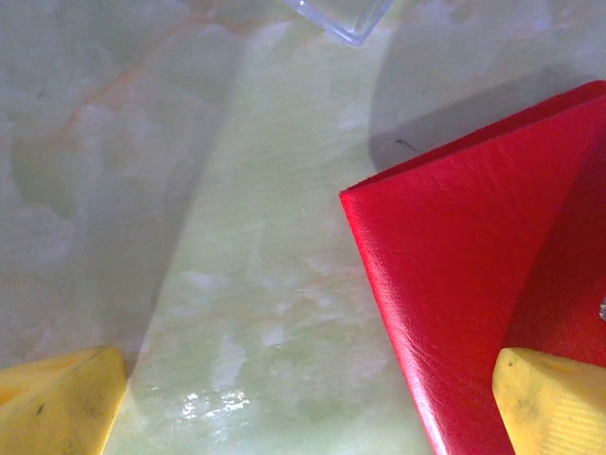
gripper line to the reddish card, vertical (wrist cam):
up 0.028 m
the reddish card left/right of gripper:
right
end effector to the reddish card axial:
0.008 m
